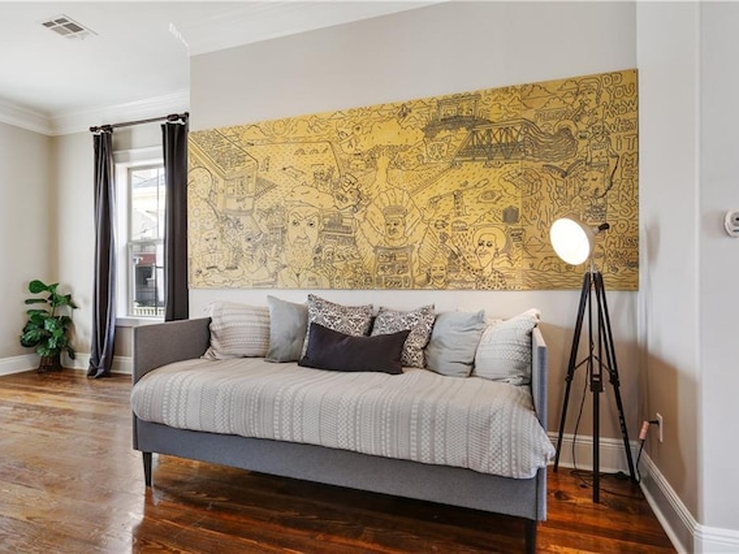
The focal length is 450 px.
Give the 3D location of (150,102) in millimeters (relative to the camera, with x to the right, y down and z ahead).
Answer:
(-2335, -1862, 4738)

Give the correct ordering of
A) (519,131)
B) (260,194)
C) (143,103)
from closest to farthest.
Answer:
(519,131)
(260,194)
(143,103)

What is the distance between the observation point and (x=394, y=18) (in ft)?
9.69

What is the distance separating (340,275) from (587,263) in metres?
1.51

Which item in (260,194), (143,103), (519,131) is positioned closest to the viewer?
(519,131)

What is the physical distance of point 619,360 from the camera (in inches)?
99.4

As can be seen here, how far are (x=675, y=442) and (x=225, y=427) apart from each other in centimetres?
194

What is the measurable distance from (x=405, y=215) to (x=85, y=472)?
92.6 inches

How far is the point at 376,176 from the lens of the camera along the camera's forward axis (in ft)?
9.76

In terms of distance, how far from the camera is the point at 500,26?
2737 mm

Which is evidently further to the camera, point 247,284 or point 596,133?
point 247,284

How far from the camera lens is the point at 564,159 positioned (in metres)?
2.62

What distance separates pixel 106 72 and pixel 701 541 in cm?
522

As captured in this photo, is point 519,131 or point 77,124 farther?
point 77,124

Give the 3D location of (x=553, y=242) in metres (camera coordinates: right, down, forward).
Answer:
(0.93, -0.17, 2.32)

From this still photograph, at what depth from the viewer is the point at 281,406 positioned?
199cm

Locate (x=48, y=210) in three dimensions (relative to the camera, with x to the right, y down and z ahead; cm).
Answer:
(-384, -80, 529)

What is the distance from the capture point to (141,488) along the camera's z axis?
7.35ft

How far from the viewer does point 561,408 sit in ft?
8.61

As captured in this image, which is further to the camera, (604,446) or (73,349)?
(73,349)

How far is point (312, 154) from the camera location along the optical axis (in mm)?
3134

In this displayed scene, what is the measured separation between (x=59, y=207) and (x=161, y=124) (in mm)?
1865

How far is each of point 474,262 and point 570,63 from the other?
4.09 ft
